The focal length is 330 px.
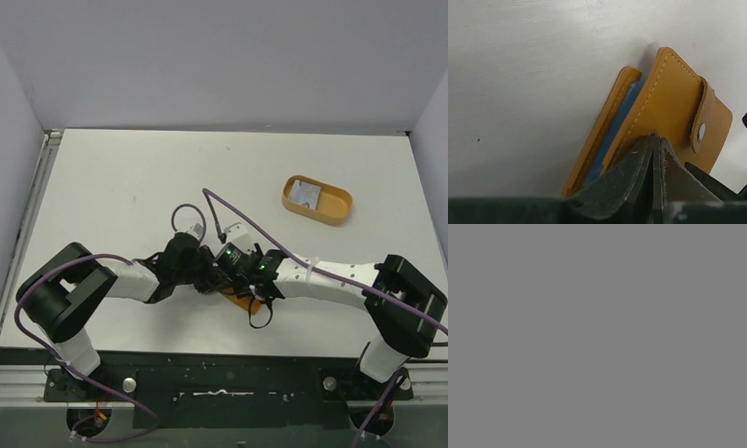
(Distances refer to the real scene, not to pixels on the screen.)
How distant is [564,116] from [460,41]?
47mm

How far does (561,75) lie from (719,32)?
113 millimetres

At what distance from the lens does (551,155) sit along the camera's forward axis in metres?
0.132

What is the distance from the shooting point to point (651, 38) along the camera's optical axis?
145 mm

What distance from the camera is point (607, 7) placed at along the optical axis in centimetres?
12.1

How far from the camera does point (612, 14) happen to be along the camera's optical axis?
124mm

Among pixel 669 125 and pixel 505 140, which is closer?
pixel 505 140

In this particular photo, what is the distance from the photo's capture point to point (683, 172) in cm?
9.6

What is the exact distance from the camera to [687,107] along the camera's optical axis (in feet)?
0.527

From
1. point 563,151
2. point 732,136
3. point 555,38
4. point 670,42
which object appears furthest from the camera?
point 732,136

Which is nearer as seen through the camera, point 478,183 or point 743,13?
point 478,183

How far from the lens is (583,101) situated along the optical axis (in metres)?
0.132

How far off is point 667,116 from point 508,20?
0.082m

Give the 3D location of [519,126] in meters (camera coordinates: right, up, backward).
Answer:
(-0.025, -0.005, -0.117)

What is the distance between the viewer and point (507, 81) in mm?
107

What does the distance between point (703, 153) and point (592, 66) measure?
0.321ft

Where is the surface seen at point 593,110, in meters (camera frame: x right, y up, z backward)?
(-0.001, 0.001, -0.138)

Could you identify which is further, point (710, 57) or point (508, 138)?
point (710, 57)

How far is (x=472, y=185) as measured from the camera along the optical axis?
113 mm

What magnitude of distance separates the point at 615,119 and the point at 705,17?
78mm

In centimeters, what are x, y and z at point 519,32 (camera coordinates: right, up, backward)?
(-2.2, 2.3, -10.3)

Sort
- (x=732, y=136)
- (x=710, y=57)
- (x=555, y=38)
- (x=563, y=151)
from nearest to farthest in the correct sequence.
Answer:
(x=555, y=38)
(x=563, y=151)
(x=710, y=57)
(x=732, y=136)

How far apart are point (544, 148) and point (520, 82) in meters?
0.029
